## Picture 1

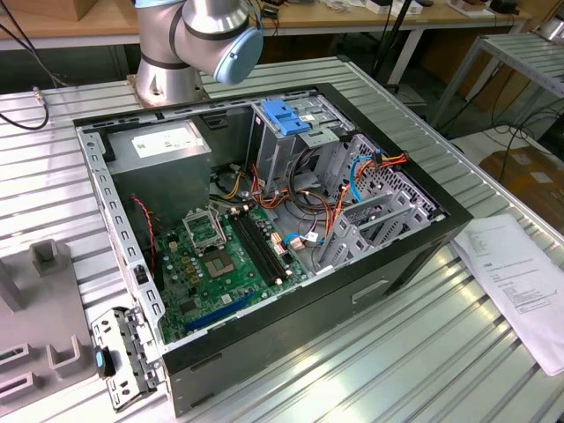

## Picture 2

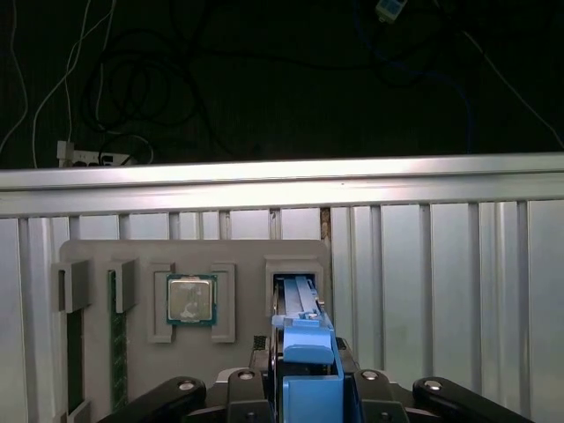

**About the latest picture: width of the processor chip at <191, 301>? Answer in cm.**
3.7 cm

